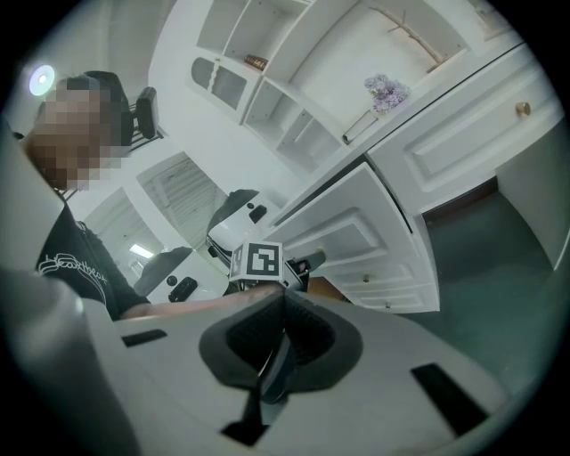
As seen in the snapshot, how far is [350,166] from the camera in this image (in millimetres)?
228

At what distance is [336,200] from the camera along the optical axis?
8.96 inches

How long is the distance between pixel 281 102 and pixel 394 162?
2.770 ft

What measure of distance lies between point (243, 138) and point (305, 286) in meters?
1.228

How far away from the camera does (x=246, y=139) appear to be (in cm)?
101.1

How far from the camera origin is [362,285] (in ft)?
1.439

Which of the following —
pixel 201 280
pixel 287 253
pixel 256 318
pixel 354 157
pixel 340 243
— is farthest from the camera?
pixel 201 280

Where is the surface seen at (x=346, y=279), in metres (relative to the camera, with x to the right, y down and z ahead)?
(0.231, 0.202, 0.465)

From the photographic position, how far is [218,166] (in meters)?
1.403

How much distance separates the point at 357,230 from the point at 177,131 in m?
2.393

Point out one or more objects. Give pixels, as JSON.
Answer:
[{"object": "counter", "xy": [463, 134]}]

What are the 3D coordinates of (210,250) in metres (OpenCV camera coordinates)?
(-0.644, 0.215, 1.069)

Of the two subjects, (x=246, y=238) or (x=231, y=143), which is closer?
(x=246, y=238)

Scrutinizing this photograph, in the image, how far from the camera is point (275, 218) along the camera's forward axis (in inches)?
17.75

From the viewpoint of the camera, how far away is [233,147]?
1.131 m

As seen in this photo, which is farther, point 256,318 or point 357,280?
point 357,280

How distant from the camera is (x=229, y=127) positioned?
1.004 meters

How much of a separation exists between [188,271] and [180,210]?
3.176m
